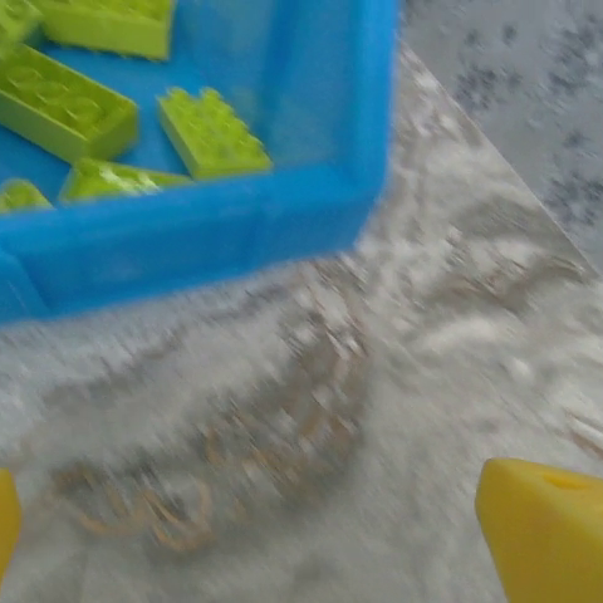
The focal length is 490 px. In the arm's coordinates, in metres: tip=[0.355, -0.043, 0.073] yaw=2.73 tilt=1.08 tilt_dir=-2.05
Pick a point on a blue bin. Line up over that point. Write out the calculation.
Blue bin: at (303, 68)
Going straight down, the gripper lands at: (222, 547)
Gap right in the picture ≈ 0.020 m
Gap up in the picture ≈ 0.135 m
Picture right, in the arm's axes = (cos(yaw), sin(yaw)) = (cos(2.73), sin(2.73)) = (-0.916, 0.400)
Picture up, in the arm's axes = (-sin(yaw), cos(yaw)) = (-0.400, -0.916)
Move = gap right × picture right + gap up × picture up = 0.020 × (-0.916, 0.400) + 0.135 × (-0.400, -0.916) = (-0.072, -0.116) m
Goal = tip + move = (0.355, -0.043) + (-0.072, -0.116) = (0.283, -0.159) m
Length of the move = √((-0.072)² + (-0.116)²) = 0.137 m
Lined up before moving (within 0.02 m)? 0.137 ≥ 0.02, so no
